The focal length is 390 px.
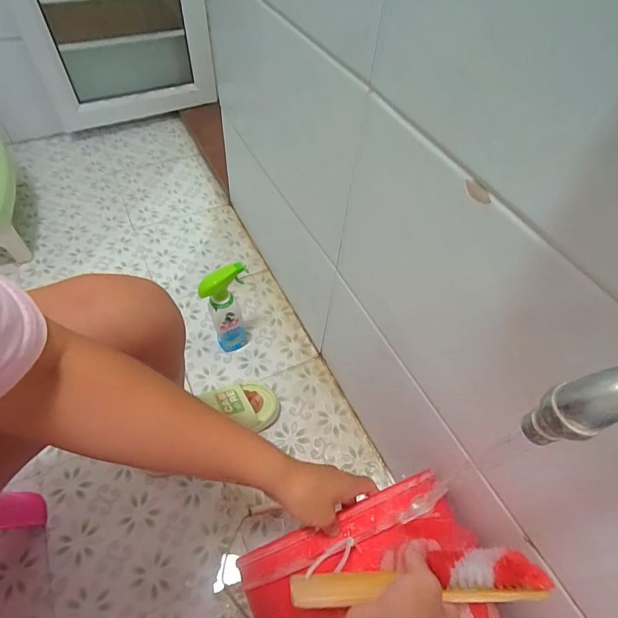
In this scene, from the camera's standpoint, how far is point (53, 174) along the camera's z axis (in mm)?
1350

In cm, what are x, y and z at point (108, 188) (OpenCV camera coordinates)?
(-67.1, -40.4, 130.9)

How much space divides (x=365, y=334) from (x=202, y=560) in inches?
20.36

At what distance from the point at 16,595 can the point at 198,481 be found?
0.314 meters

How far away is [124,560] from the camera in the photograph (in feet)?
2.173

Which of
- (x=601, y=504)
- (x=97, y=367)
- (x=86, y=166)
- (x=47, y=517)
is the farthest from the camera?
(x=86, y=166)

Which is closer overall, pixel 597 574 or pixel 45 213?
pixel 597 574

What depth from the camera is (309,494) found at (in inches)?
14.31

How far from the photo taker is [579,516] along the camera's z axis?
14.45 inches

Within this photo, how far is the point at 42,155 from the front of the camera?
1449mm

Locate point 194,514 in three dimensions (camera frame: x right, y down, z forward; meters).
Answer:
(-0.210, 0.381, 0.713)

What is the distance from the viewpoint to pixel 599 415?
0.466ft

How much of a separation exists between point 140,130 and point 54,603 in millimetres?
1483

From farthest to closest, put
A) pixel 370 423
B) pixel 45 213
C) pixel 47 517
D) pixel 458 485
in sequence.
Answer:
pixel 45 213 → pixel 370 423 → pixel 458 485 → pixel 47 517

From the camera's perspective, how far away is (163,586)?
2.109 ft

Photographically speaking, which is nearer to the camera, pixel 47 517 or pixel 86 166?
pixel 47 517

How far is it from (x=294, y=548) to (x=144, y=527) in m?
0.411

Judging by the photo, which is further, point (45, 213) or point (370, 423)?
point (45, 213)

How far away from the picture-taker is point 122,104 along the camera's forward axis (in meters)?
1.451

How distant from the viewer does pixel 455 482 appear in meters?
0.804

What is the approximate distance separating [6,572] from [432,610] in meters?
0.733

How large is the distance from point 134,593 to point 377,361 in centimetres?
60.5

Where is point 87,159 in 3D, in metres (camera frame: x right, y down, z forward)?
(-0.813, -0.549, 1.436)
